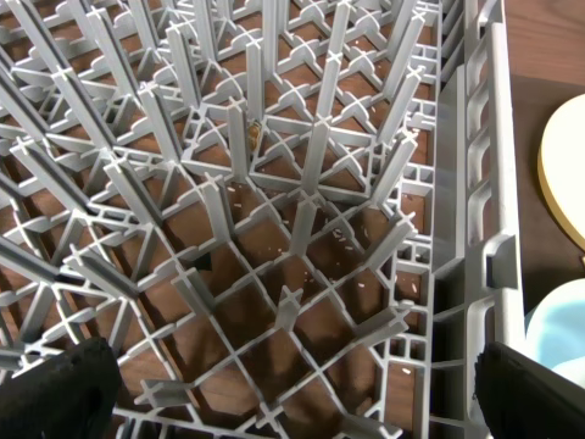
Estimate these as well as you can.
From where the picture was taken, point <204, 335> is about 265 millimeters away.
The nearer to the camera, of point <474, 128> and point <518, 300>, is point <518, 300>.
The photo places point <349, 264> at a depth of 291 millimeters.
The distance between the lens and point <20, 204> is 286 millimeters.
